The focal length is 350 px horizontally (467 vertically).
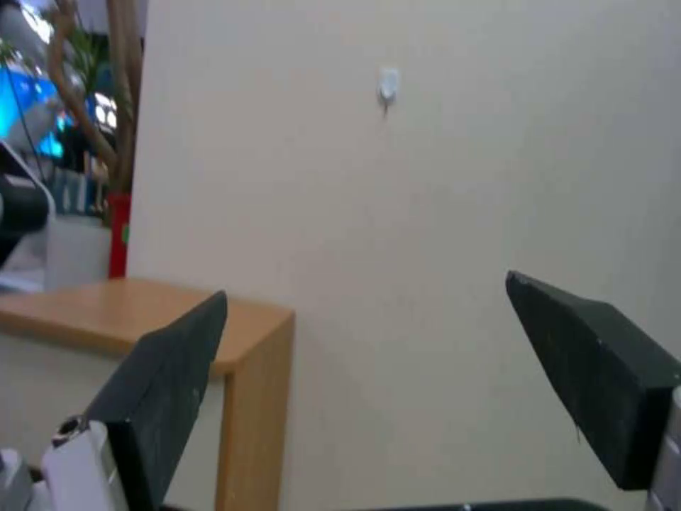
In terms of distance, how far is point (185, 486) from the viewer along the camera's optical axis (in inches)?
18.94

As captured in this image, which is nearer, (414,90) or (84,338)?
(84,338)

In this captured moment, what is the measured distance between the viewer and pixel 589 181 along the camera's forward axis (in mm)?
716

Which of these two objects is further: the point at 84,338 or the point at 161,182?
the point at 161,182

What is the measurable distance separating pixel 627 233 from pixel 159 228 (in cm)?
104.6

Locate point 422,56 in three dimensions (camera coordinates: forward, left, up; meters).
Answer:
(0.736, -0.178, 0.322)

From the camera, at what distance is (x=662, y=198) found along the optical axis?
0.702m

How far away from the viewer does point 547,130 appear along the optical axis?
71.8cm

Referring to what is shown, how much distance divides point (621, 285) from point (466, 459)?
43.8 cm

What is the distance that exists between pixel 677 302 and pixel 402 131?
0.637m

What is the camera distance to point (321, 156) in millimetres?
774

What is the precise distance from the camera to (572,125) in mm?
713

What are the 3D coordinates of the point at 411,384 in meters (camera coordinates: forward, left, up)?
(0.787, -0.165, -0.220)

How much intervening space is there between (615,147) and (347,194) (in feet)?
1.854

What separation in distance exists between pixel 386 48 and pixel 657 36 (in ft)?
1.782

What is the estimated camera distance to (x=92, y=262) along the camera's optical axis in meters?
1.110

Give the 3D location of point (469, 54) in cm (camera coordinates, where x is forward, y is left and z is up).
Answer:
(72.6, -27.5, 32.2)

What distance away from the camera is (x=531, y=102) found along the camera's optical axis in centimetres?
71.9

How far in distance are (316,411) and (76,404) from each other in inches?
18.67

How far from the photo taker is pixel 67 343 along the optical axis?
475 mm

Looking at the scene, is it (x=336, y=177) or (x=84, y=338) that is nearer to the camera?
(x=84, y=338)
